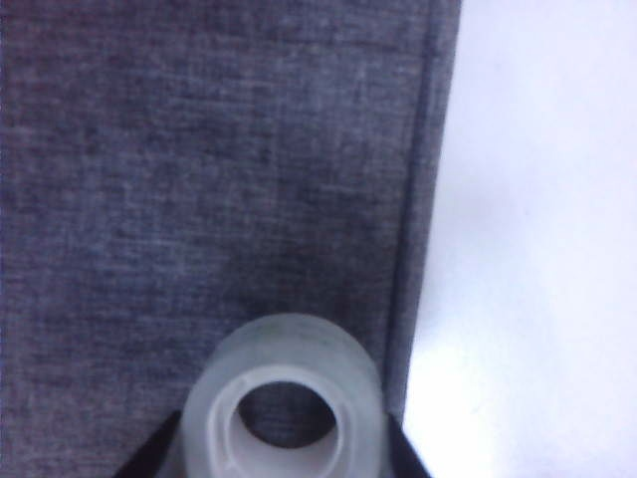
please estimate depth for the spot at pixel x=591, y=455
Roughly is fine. 132 mm.
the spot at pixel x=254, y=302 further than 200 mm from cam no
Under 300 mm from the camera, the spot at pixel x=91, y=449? yes
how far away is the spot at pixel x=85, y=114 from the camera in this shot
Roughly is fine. 101 mm, roughly.
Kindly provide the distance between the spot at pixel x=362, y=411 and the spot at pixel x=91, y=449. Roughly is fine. I'd say 75 mm.
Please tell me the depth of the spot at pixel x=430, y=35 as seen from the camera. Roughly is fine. The camera is 100 mm from the spot at pixel x=430, y=35.
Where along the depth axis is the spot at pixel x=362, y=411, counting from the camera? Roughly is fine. I'd estimate 94 mm.
